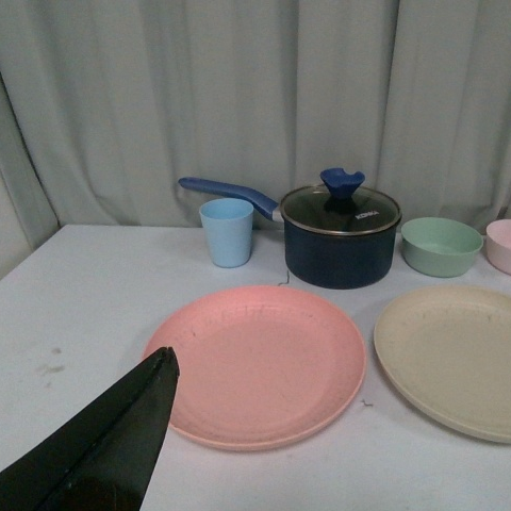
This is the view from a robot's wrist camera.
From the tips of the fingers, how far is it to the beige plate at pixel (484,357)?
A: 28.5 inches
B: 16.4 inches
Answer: B
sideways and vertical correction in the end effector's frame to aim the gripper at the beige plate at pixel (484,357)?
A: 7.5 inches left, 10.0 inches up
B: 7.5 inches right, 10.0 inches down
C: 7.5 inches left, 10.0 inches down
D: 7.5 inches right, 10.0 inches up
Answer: B
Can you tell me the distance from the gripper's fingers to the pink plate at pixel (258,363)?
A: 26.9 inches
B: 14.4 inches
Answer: B
